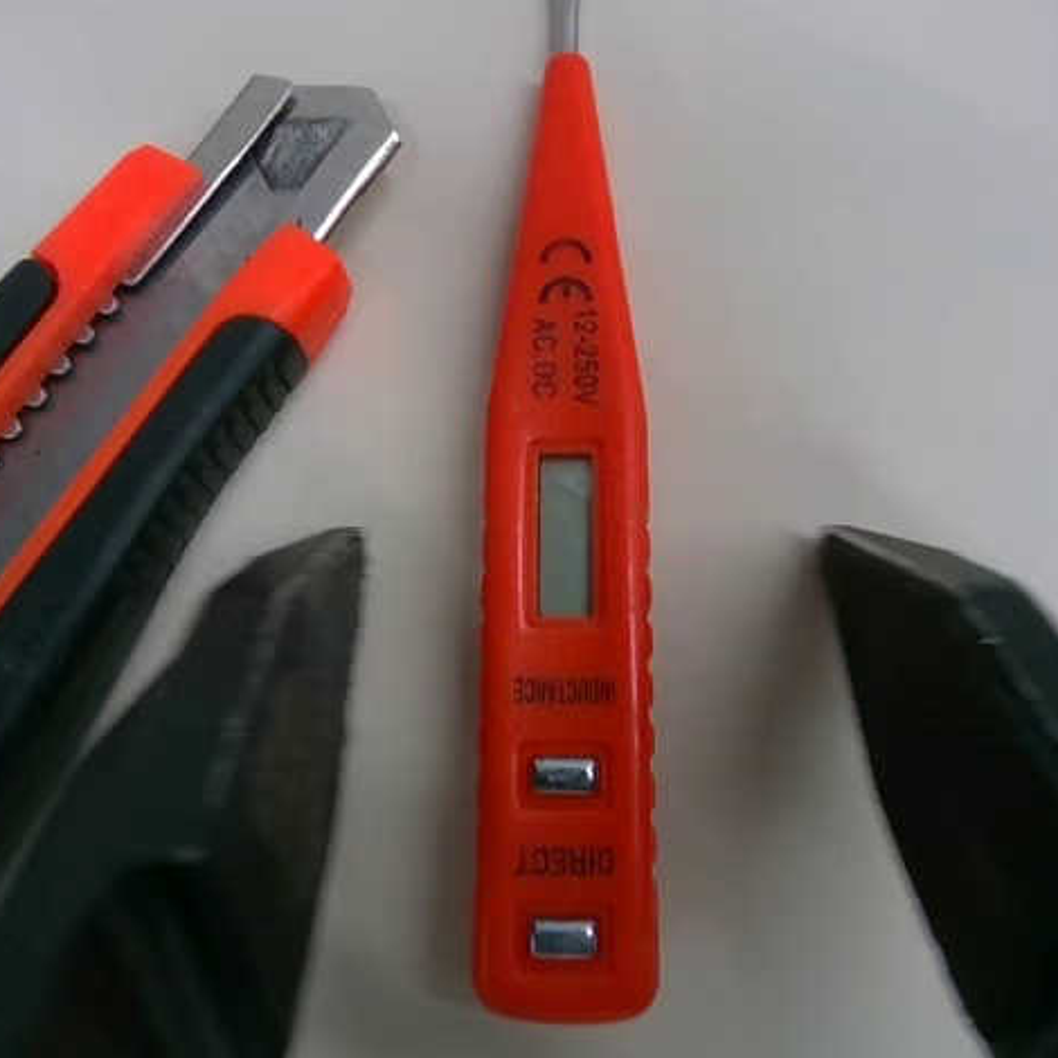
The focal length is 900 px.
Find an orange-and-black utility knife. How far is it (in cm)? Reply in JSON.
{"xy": [57, 496], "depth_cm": 9.7}
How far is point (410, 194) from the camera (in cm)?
11.5
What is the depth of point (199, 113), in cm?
11.6
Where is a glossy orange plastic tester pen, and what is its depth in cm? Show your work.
Location: (563, 656)
Opposite edges: (485, 501), (649, 501)
Apparent size = 649 − 485 = 164 px
Real size ≈ 1.8 cm
Distance = focal length × real size ÷ apparent size = 900 × 1.8 ÷ 164 = 9.9 cm
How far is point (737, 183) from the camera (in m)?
0.12
